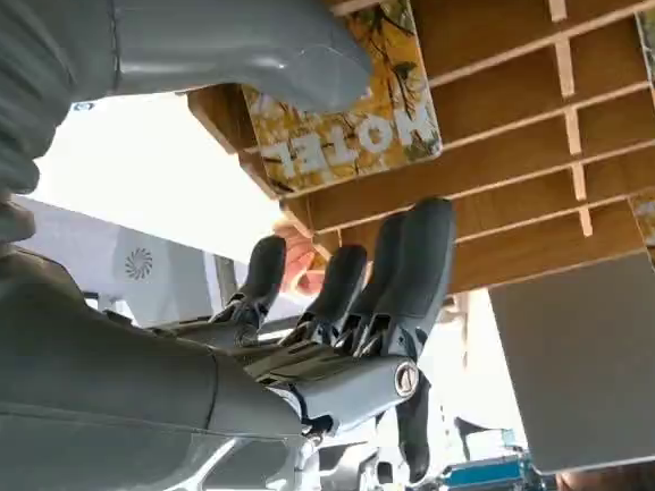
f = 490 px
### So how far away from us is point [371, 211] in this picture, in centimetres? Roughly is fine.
Somewhere near 19 centimetres.

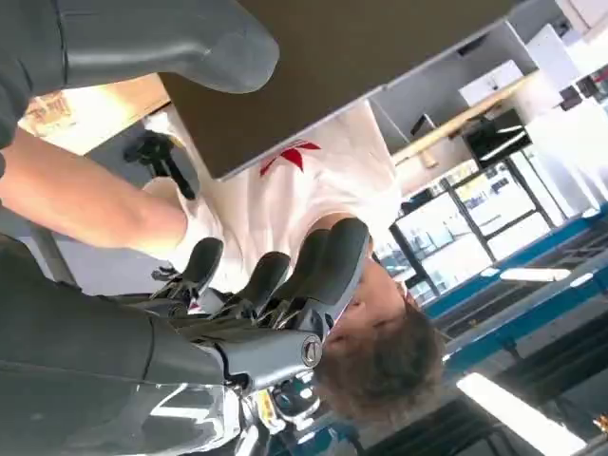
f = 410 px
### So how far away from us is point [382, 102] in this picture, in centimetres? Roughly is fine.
Somewhere near 286 centimetres.

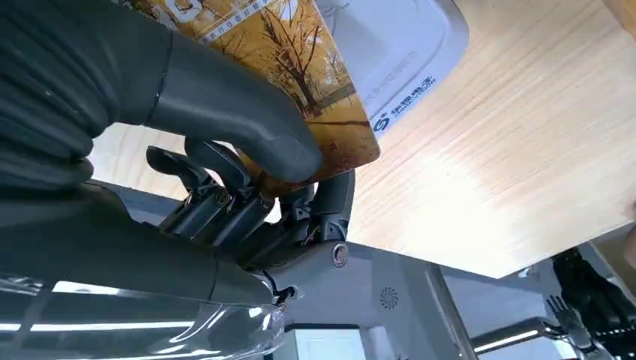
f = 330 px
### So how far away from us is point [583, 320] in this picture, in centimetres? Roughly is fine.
Somewhere near 155 centimetres.

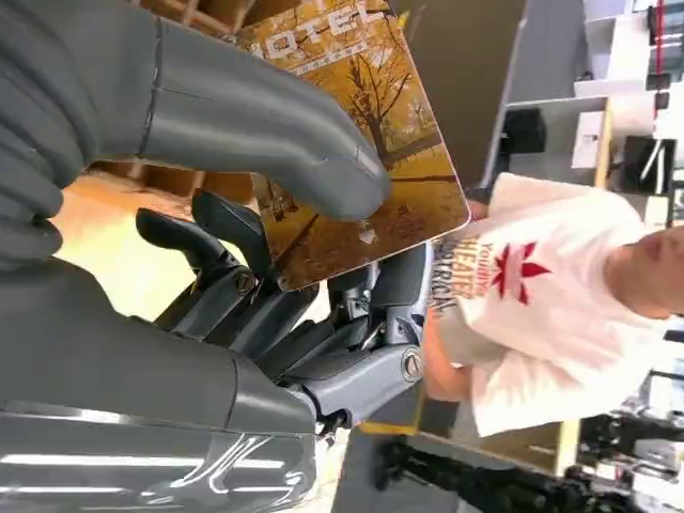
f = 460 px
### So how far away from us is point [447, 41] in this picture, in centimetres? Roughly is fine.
Somewhere near 36 centimetres.

